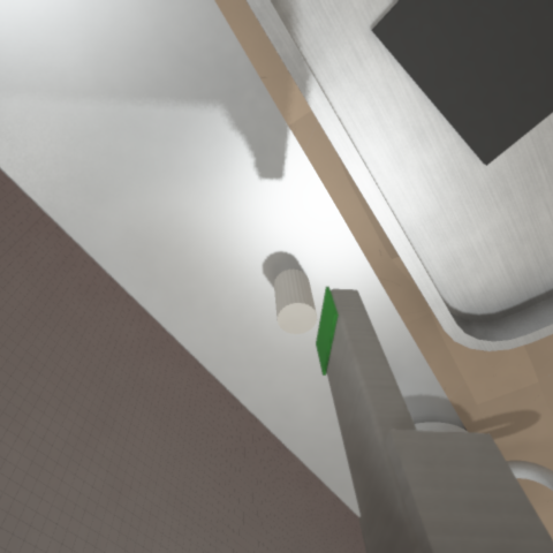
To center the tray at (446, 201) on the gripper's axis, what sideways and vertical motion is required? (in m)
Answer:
right 0.12, up 0.01
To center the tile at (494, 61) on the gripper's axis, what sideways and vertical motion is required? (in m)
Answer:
right 0.12, up 0.07
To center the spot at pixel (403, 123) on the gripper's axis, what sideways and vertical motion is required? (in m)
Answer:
right 0.09, up 0.04
